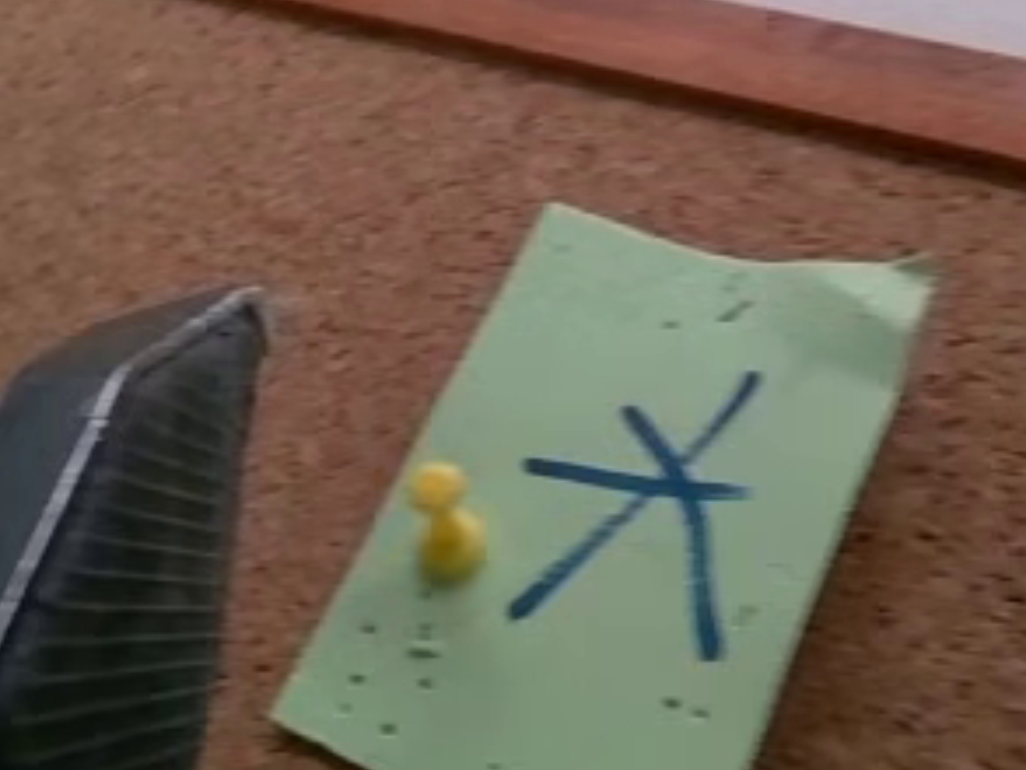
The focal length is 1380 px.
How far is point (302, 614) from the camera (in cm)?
15.8
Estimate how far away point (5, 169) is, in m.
0.216
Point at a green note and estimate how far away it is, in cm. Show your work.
Location: (663, 411)
Edges: (426, 427), (817, 590)
Size in pixels = √((817 − 426)² + (590 − 427)²) = 424 px
Actual size ≈ 5.1 cm
Depth = focal length × actual size ÷ size in pixels = 1380 × 5.1 ÷ 424 = 16.6 cm
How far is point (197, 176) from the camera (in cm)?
20.6
